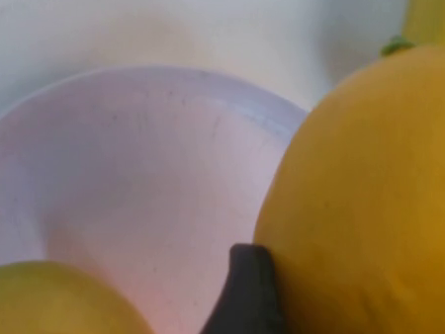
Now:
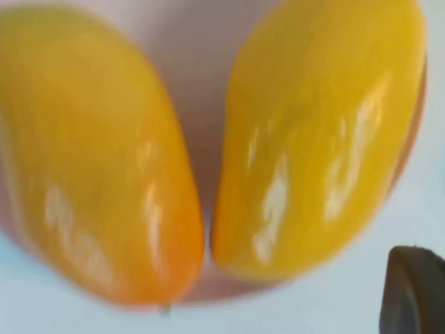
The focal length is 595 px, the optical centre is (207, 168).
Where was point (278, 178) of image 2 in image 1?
out of view
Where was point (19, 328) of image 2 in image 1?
out of view
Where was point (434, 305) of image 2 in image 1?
on the gripper
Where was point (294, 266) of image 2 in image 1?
out of view
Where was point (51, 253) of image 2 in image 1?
out of view
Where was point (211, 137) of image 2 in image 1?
out of view
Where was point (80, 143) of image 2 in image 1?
out of view
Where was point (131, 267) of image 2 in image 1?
out of view
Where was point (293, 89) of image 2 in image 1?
out of view
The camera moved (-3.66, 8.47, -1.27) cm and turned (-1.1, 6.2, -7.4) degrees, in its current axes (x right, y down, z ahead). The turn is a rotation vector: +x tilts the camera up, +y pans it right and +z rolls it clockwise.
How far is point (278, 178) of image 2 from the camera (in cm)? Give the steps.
Same point in image 1: out of view, so can't triangulate
Estimated depth ≈ 19.7 cm
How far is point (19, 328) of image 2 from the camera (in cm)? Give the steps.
Same point in image 1: out of view, so can't triangulate
Estimated depth ≈ 28.3 cm
